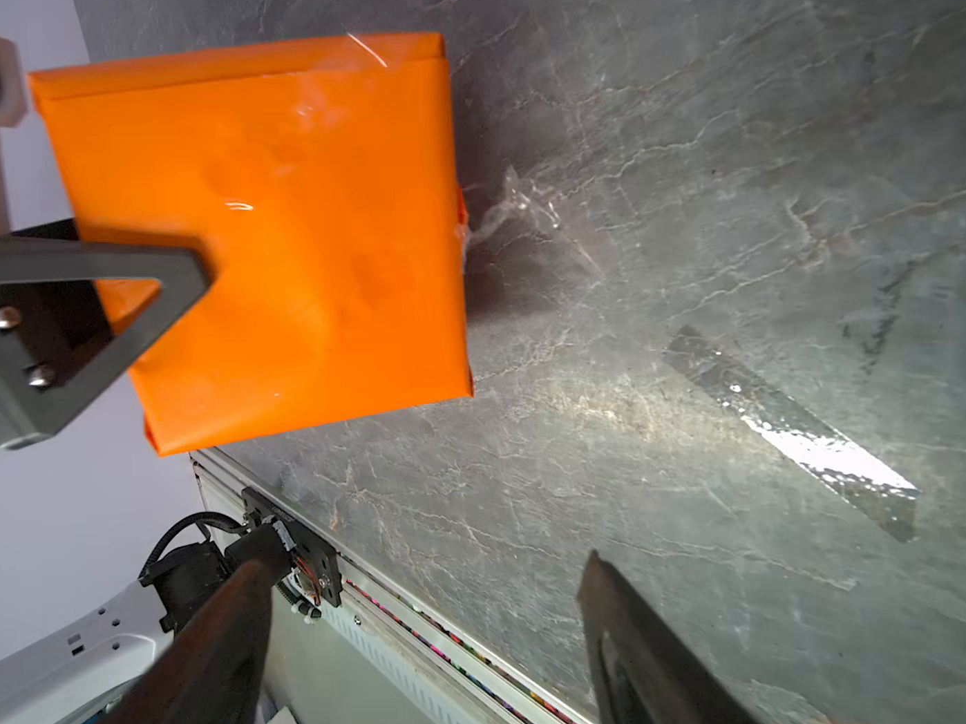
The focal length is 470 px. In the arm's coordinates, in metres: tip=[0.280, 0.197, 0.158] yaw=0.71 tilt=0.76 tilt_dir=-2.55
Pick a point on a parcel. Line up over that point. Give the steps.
Parcel: at (292, 246)
Where the gripper would land: (663, 349)
Error right in the picture: about -0.111 m
Error up in the picture: about 0.040 m
Picture right, in the arm's axes = (cos(yaw), sin(yaw)) = (cos(0.71), sin(0.71)) = (0.758, 0.652)
Picture up, in the arm's axes = (-sin(yaw), cos(yaw)) = (-0.652, 0.758)
Move = error right * picture right + error up * picture up = -0.111 * (0.758, 0.652) + 0.040 * (-0.652, 0.758) = (-0.110, -0.042) m
Target = tip + move = (0.280, 0.197) + (-0.110, -0.042) = (0.170, 0.155) m
Distance to move = sqrt((-0.110)^2 + (-0.042)^2) = 0.118 m
Lined up already (within 0.02 m)? 0.118 >= 0.02, so no
